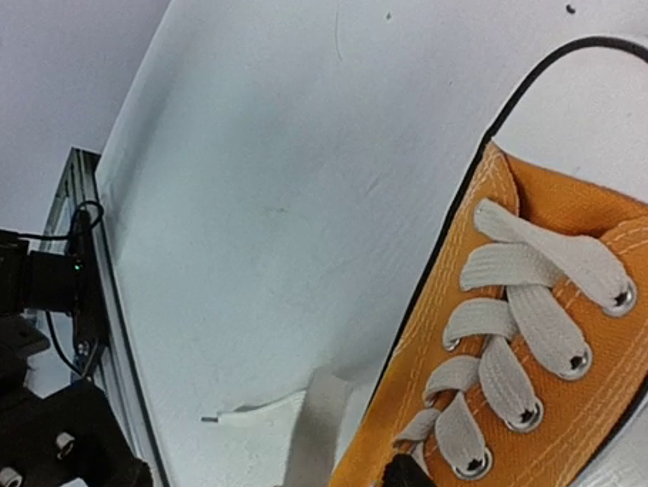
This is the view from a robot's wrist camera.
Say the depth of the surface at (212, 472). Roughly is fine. Approximately 28 centimetres.
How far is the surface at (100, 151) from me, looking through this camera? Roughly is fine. Depth: 58 centimetres.
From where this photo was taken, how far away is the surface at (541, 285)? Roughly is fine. Estimated at 11 centimetres.
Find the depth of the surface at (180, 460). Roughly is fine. The surface at (180, 460) sits about 31 centimetres away.
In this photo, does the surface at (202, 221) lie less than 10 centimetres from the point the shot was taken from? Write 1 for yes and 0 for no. 0
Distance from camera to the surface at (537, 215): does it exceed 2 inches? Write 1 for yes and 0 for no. 1
